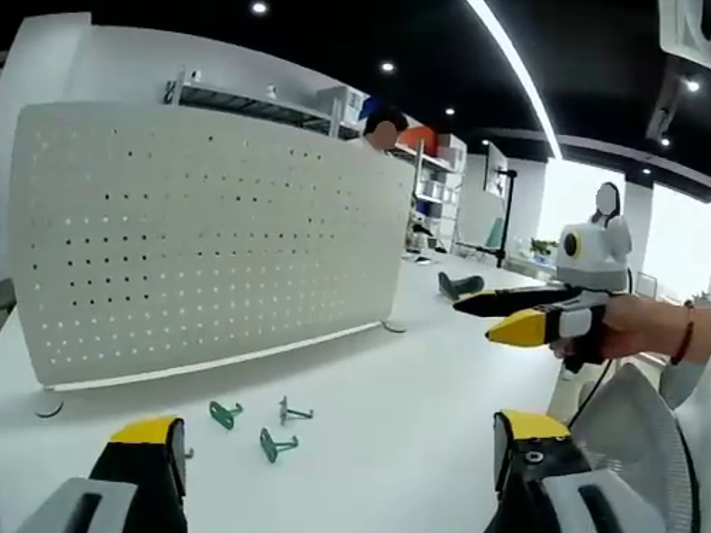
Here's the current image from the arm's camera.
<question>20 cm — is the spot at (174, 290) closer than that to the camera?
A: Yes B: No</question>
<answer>B</answer>
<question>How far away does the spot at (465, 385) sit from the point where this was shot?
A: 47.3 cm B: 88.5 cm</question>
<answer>A</answer>
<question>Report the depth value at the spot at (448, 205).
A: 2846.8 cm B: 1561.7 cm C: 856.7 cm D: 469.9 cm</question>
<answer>D</answer>
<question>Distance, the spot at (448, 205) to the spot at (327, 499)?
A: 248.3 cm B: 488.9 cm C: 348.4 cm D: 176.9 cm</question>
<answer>B</answer>
